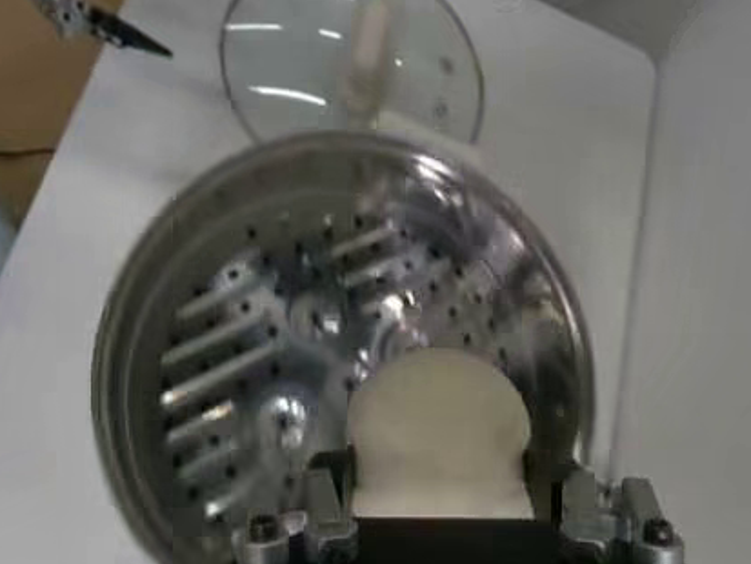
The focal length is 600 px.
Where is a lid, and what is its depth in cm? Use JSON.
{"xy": [351, 57], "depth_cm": 56.3}
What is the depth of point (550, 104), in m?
0.70
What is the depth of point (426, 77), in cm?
64.8
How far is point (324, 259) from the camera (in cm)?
41.8
